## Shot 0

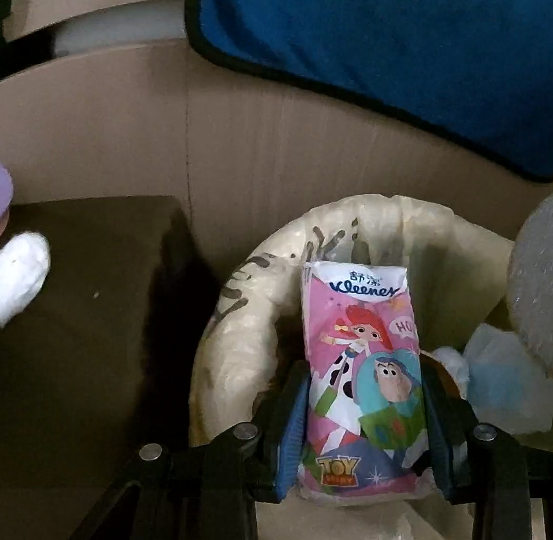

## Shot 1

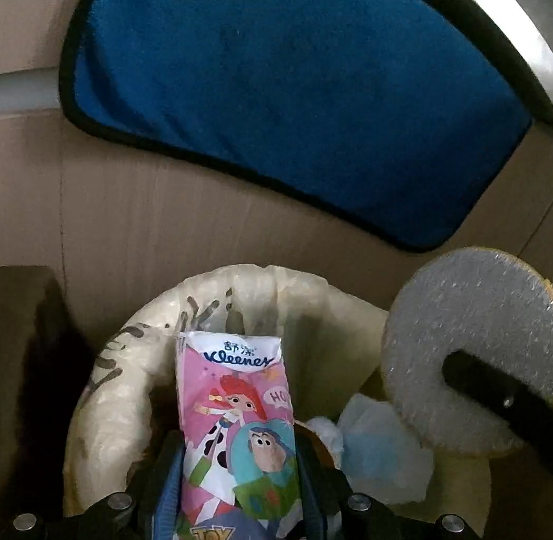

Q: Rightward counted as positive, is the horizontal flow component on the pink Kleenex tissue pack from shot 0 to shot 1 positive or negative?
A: Negative.
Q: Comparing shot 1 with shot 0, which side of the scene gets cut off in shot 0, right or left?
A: Right.
